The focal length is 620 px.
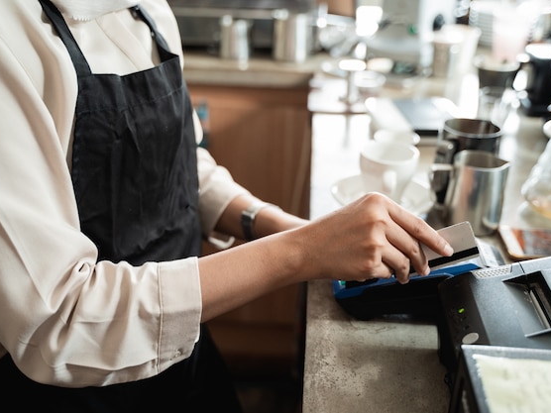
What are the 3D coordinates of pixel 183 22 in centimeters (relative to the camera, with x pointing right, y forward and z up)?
(-31, 209, 62)

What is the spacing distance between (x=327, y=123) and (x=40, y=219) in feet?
3.23

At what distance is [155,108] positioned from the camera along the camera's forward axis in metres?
0.91

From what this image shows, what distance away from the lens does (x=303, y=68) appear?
79.1 inches

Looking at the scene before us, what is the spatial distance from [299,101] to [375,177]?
40.7 inches

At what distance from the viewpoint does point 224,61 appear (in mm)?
2045

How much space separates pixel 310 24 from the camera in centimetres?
208

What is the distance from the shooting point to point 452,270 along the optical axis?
2.56 ft

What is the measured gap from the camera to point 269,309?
2.15 m

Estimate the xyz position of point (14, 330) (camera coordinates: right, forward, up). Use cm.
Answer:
(-29, 69, -14)

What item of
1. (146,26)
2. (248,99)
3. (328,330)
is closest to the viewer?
(328,330)

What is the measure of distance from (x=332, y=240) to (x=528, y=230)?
0.41m

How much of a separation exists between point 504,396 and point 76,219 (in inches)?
20.1

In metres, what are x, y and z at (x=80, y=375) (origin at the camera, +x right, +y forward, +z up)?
(-0.23, 0.74, -0.20)

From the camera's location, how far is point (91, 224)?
33.3 inches

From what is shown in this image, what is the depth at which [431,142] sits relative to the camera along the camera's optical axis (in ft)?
4.71

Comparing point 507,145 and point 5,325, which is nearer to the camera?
point 5,325

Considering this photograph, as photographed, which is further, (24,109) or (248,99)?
(248,99)

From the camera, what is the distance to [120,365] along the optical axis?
0.73 meters

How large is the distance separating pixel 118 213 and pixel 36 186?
0.20 metres

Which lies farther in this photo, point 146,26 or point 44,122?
point 146,26

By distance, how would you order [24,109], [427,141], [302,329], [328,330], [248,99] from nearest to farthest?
[24,109] → [328,330] → [427,141] → [302,329] → [248,99]

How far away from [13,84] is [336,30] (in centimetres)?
170
